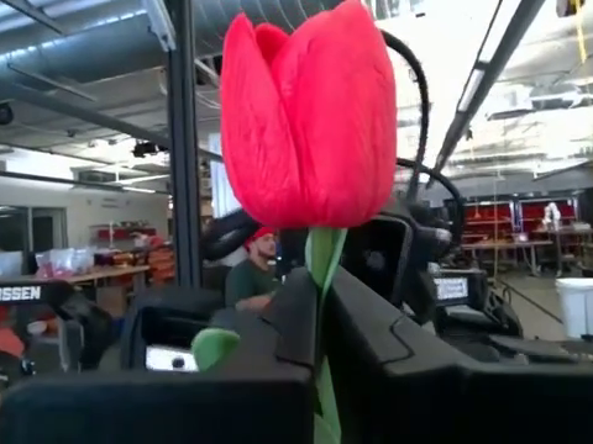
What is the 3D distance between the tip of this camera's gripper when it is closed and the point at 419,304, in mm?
97

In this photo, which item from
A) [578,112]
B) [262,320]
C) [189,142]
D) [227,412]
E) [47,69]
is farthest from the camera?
[578,112]

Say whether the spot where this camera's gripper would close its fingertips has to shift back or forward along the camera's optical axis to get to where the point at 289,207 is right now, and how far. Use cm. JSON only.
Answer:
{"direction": "back", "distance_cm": 2.2}

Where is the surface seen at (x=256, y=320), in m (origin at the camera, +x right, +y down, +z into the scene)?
(-0.007, 0.018, 0.072)

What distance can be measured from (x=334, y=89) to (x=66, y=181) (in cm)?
554.2

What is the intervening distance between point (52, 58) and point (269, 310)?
129.21 inches

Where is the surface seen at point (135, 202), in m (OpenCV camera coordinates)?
(-2.103, -0.250, 5.098)

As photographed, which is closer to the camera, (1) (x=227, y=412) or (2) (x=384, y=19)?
(1) (x=227, y=412)

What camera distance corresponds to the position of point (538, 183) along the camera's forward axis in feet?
15.743

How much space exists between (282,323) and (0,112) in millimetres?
5095

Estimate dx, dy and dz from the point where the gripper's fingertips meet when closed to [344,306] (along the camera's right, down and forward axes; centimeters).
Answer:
(0.6, -0.1, -3.0)

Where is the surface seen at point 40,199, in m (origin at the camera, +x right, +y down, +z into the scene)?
(-3.105, -0.277, 4.642)

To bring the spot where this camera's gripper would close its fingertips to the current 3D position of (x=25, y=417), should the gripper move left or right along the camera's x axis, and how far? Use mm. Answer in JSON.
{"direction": "left", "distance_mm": 27}

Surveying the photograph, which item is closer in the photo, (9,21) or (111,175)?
(9,21)

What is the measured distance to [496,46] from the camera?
246.9cm

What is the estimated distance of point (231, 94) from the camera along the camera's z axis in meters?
0.087

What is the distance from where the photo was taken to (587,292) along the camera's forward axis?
3523mm

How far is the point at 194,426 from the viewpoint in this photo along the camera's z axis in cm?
3.5

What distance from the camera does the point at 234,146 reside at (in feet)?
0.291

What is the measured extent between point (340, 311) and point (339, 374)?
1.4cm

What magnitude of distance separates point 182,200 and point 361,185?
50.5 centimetres

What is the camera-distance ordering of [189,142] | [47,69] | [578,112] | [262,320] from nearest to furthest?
[262,320] < [189,142] < [47,69] < [578,112]

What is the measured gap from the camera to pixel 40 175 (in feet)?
15.243

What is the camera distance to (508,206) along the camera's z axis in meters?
4.894

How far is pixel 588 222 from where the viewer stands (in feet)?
15.350

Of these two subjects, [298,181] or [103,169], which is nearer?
[298,181]
